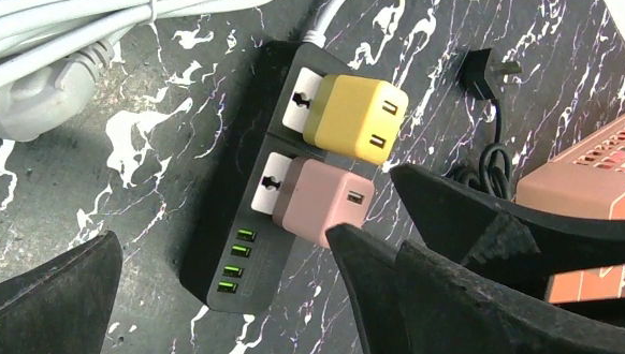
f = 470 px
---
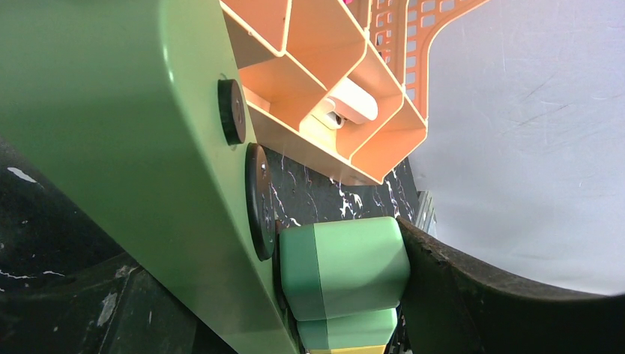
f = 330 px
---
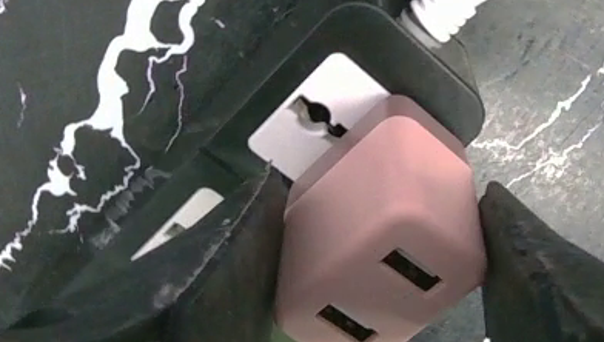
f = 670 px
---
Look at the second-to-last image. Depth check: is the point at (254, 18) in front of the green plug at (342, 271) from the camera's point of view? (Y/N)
N
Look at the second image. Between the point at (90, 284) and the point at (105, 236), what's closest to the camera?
point at (90, 284)
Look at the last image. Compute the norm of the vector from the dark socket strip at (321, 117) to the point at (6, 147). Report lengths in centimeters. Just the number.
11.5
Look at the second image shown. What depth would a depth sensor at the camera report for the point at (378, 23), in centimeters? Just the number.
31.0
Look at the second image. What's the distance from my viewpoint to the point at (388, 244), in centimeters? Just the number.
11.2
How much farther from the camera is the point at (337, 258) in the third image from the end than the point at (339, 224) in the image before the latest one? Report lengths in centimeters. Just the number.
8.0
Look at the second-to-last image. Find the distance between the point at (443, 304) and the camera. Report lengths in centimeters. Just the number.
8.4
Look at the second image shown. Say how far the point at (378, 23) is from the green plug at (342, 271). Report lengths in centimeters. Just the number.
27.4
